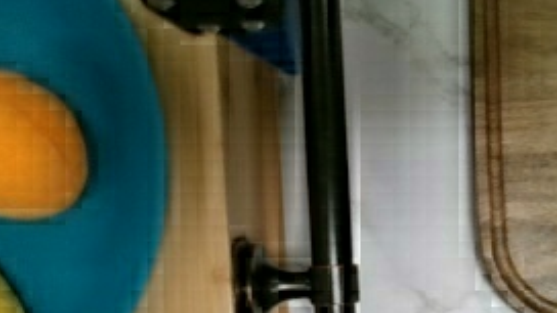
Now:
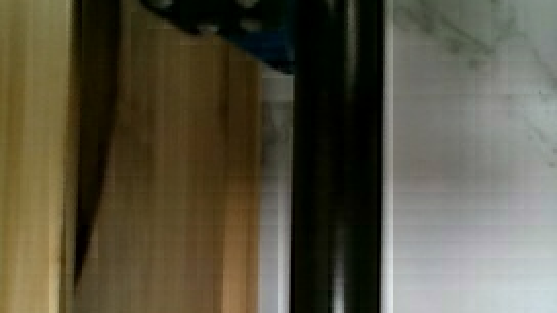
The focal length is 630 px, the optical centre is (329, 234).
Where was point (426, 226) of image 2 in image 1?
[375, 138]
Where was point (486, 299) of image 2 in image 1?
[410, 177]
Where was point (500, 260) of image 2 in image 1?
[417, 155]
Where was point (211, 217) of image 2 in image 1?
[256, 138]
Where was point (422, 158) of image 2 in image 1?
[371, 99]
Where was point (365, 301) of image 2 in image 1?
[340, 165]
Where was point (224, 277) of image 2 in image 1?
[263, 172]
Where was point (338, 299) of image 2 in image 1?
[328, 164]
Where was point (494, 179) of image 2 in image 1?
[412, 108]
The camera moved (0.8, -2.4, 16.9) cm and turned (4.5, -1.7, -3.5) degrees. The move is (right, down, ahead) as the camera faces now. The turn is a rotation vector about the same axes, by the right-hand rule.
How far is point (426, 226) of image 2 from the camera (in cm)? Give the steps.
Same point in image 1: (375, 138)
Lens distortion: small
Without the rotation = (375, 138) rotated by (-4.5, 1.7, 3.5) degrees = (398, 191)
Parallax in y = 191 - 226 = -35 px
Pixels from centre = 191 - 234 = -43 px
Depth = (focal length * move down - pixels from centre * move ahead) / parallax = (630 * (-2.4) - (-43) * 16.9) / (-35) = (-1512 - (-726.7)) / (-35) = -785.3 / (-35) = 22.4 cm
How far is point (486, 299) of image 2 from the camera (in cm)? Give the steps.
Same point in image 1: (410, 177)
Lens distortion: small
Without the rotation = (410, 177) rotated by (-4.5, 1.7, 3.5) degrees = (431, 232)
Parallax in y = 232 - 299 = -67 px
Pixels from centre = 232 - 234 = -2 px
Depth = (focal length * move down - pixels from centre * move ahead) / parallax = (630 * (-2.4) - (-2) * 16.9) / (-67) = (-1512 - (-33.8)) / (-67) = -1478.2 / (-67) = 22.1 cm
